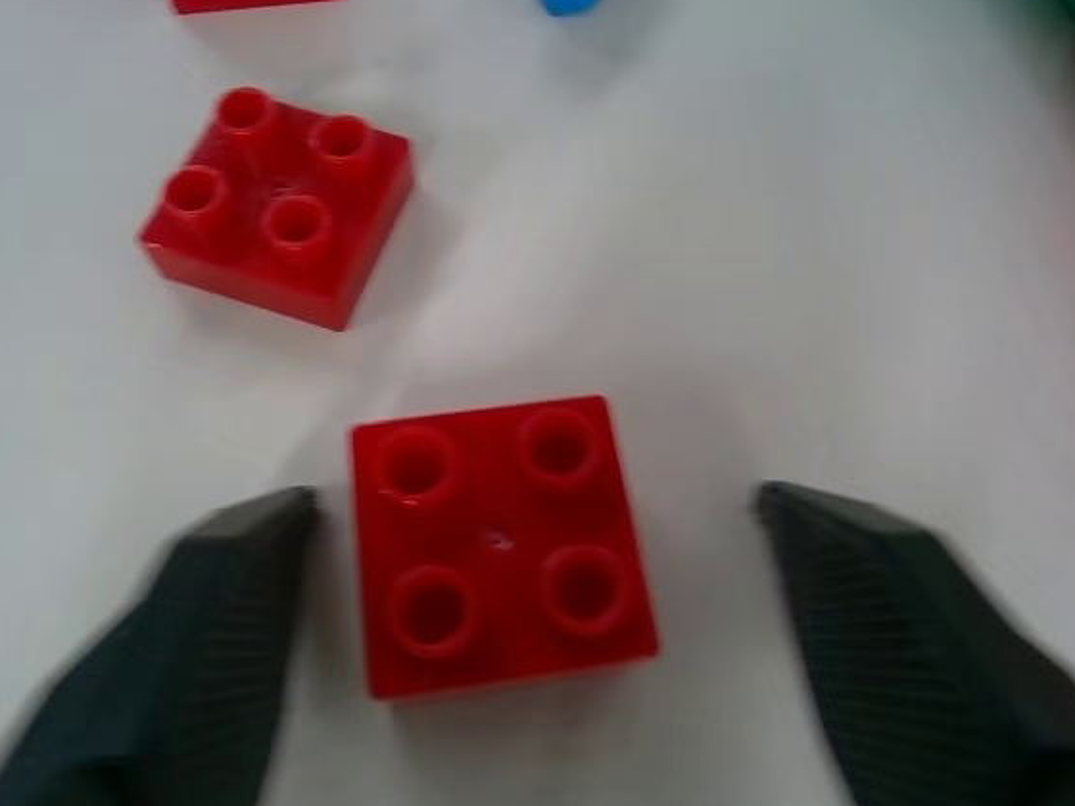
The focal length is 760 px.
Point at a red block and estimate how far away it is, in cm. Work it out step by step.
Location: (501, 570)
Edge pixels: (359, 564), (633, 528)
Apparent size = sqrt((633 - 359)^2 + (564 - 528)^2) = 276 px
Physical size: about 3.2 cm
Distance = focal length * physical size / apparent size = 760 * 3.2 / 276 = 8.8 cm
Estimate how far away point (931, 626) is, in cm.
6.7
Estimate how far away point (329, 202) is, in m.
0.109
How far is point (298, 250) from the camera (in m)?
0.102
